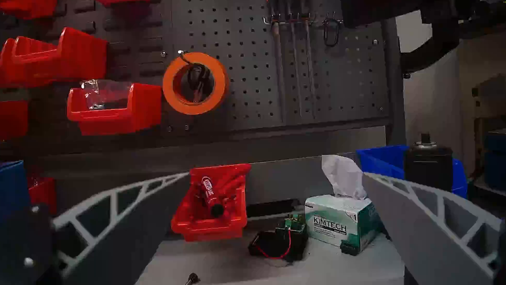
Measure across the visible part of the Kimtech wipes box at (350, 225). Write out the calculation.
Physical size ≈ 14.1 cm
Edge pixels: (305, 221), (379, 228)
Size in the image = √((379 - 305)² + (228 - 221)²) = 74 px
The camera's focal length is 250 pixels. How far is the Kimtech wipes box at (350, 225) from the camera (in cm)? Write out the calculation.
Distance from the camera = focal length × physical size / size in the image = 250 × 14.1 / 74 = 47.6 cm
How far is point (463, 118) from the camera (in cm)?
68.9
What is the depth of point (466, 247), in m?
0.057
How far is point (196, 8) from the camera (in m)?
0.511
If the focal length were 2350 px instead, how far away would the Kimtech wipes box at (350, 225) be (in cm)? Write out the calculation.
Distance from the camera = focal length × physical size / size in the image = 2350 × 14.1 / 74 = 447.8 cm
